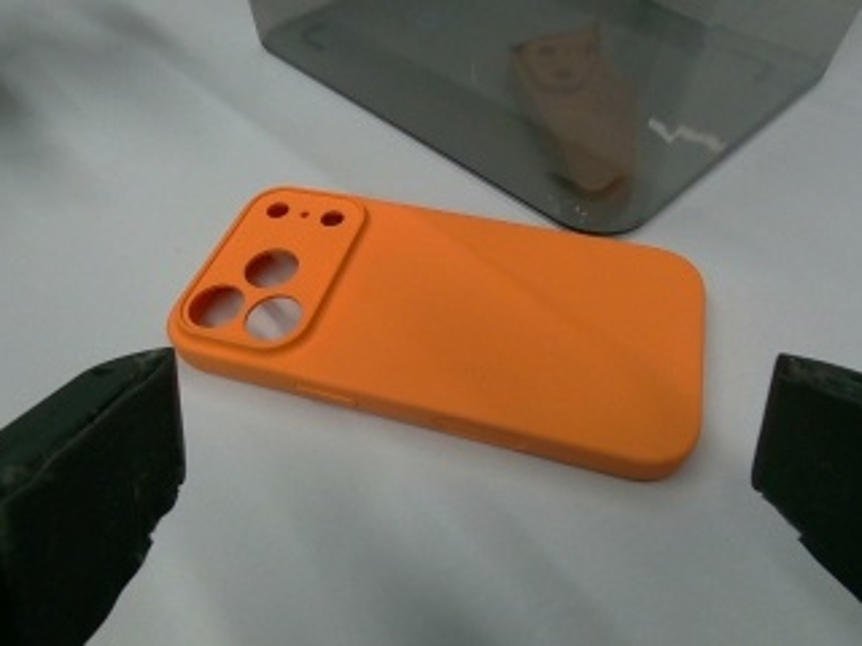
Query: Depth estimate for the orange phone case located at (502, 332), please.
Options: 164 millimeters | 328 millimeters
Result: 164 millimeters
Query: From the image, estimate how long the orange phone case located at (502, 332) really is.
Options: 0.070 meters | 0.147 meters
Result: 0.147 meters
